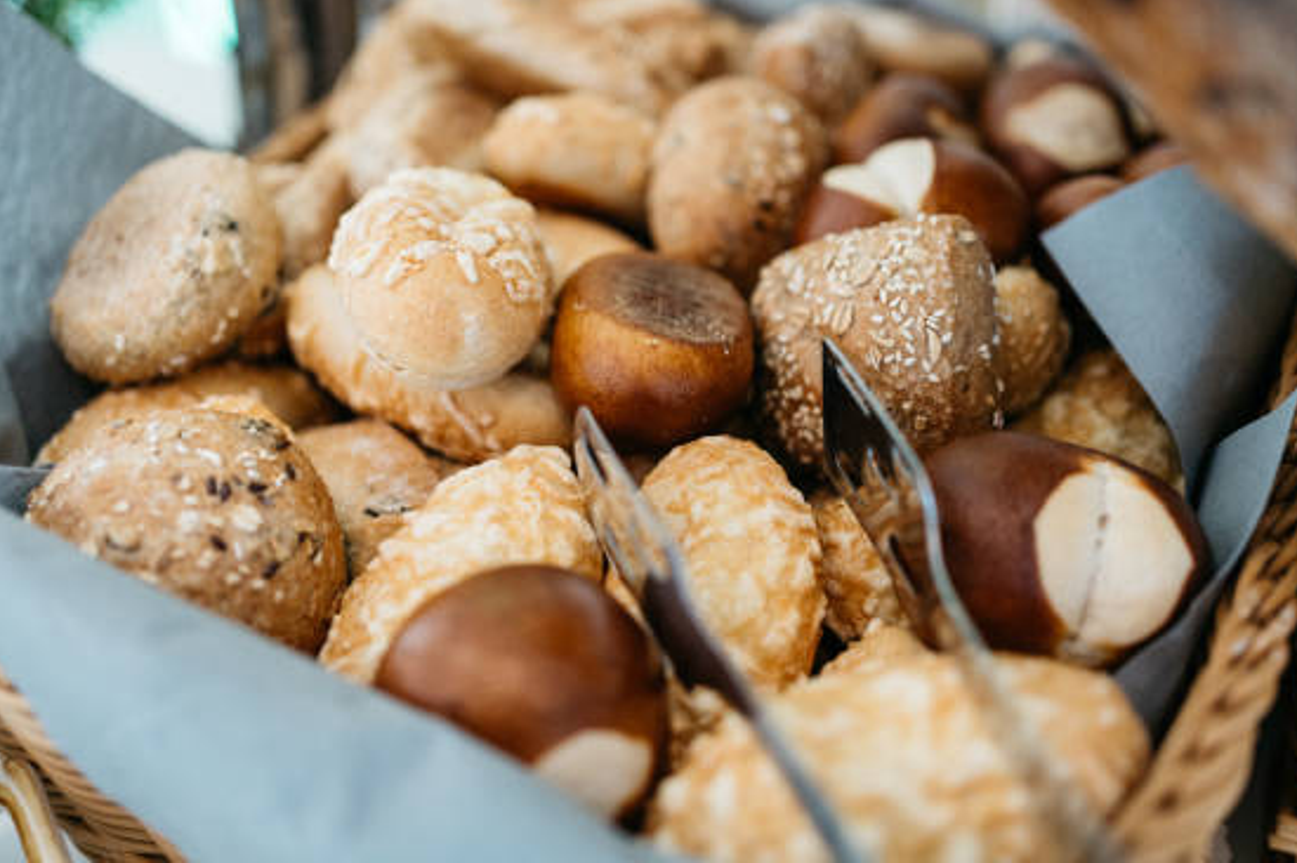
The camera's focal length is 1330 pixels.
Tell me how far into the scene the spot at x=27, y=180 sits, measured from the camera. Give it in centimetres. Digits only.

41.6

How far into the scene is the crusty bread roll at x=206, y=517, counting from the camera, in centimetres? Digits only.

31.8

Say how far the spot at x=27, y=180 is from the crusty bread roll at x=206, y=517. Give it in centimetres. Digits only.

16.2

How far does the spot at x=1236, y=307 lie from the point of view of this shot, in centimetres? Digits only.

36.0

